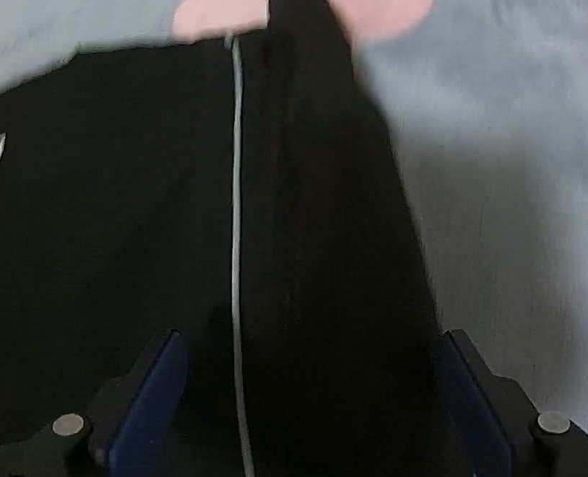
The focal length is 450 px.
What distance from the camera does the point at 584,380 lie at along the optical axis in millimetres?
167

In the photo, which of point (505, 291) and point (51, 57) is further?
point (51, 57)

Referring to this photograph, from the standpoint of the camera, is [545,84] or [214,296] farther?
[545,84]

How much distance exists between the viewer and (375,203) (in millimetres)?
168

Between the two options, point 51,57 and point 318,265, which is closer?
point 318,265

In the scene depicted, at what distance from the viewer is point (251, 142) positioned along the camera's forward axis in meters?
0.184

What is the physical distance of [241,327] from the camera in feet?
0.518

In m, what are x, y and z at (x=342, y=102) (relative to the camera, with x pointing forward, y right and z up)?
(0.189, 0.021, 0.060)

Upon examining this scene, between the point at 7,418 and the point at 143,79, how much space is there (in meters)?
0.184

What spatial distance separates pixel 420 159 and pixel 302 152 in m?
0.067

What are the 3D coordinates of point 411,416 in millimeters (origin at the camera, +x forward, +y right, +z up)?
(136, 38, -59)

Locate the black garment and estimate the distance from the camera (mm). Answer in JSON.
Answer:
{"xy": [42, 288], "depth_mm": 183}

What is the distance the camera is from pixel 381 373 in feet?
0.467

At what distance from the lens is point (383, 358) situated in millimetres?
144

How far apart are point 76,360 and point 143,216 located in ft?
0.229

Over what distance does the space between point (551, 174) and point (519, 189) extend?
2.0 cm

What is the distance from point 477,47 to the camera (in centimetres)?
21.2

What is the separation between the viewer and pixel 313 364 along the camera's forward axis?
14.7 cm
